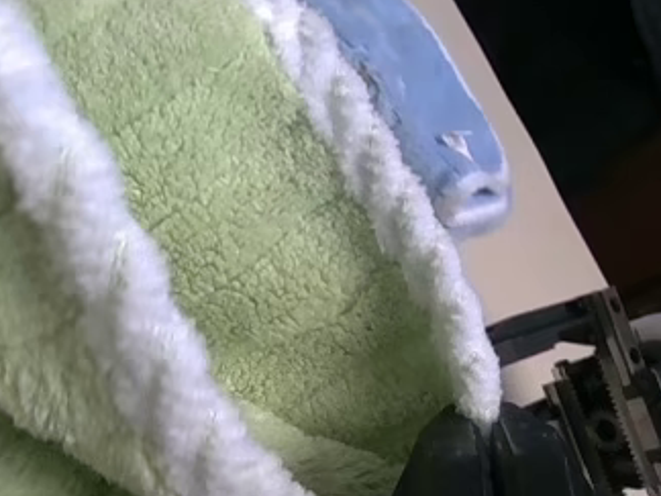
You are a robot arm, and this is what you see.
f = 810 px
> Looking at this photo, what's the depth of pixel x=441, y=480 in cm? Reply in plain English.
That's 9.2 centimeters.
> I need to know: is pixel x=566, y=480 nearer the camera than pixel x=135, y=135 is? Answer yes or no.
yes
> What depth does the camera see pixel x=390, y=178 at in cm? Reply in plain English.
Depth: 13.2 centimeters.
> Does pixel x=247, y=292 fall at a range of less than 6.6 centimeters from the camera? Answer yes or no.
no
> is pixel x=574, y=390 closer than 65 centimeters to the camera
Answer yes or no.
yes
